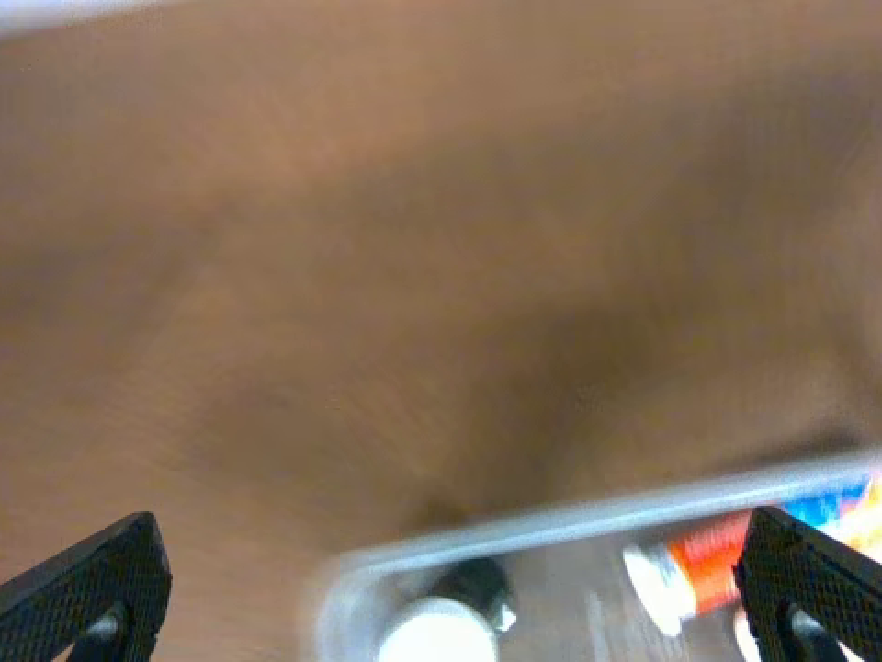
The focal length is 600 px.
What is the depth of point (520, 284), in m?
0.312
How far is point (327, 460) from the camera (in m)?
0.296
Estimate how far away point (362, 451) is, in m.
0.297
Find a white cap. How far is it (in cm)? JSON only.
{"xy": [440, 633], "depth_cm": 17.8}
